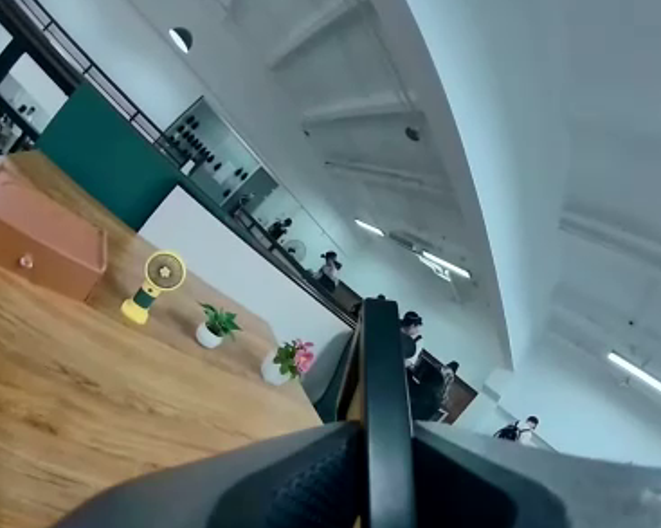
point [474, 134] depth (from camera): 5 ft
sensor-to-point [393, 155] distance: 14 ft
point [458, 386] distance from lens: 14 ft
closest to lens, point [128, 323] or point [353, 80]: point [128, 323]
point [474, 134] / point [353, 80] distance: 10 ft
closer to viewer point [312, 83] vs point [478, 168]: point [478, 168]
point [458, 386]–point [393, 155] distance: 14 ft
